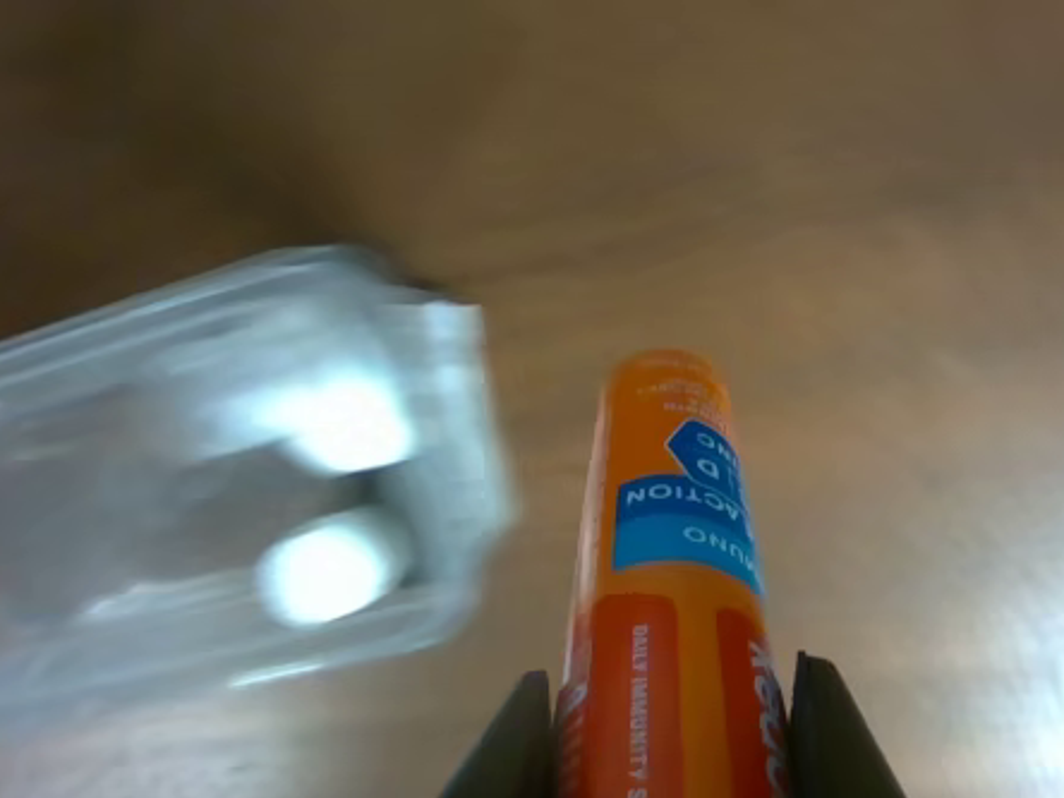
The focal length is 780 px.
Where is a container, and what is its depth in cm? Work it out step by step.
Location: (190, 504)
Edges: (126, 303), (205, 685)
Apparent size = √((205 − 126)² + (685 − 303)²) = 390 px
Actual size ≈ 18.8 cm
Distance from the camera = focal length × actual size ÷ apparent size = 780 × 18.8 ÷ 390 = 37.6 cm
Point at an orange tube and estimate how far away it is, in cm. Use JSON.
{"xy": [674, 780], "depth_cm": 6.9}
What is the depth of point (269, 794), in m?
0.389
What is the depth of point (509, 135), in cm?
31.5
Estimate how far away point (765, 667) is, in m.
0.085
